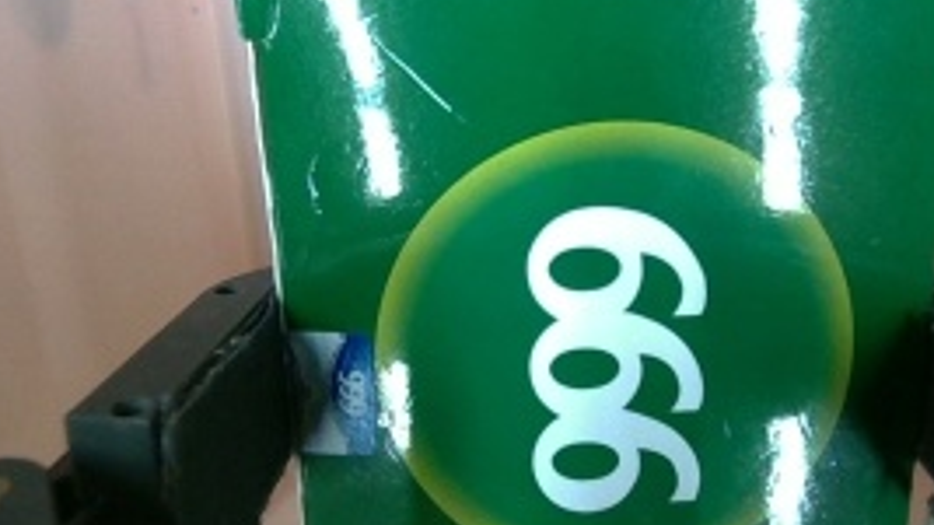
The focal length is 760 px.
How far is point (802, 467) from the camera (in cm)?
8.9
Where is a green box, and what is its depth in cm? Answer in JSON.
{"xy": [606, 162], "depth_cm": 8.0}
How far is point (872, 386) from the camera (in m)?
0.09
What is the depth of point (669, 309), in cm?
8.4
